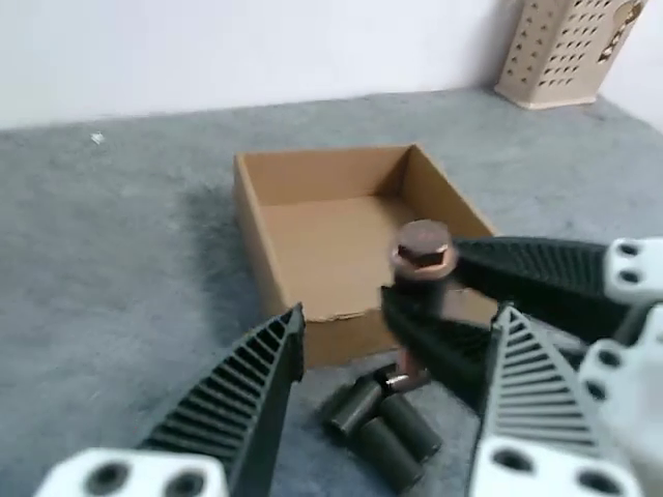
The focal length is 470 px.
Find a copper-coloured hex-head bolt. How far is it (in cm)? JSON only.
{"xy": [422, 254], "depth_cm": 12.7}
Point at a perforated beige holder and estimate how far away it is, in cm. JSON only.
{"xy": [567, 44], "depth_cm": 63.5}
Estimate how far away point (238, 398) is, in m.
0.090
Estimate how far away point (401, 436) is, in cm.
24.3
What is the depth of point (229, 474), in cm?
7.5
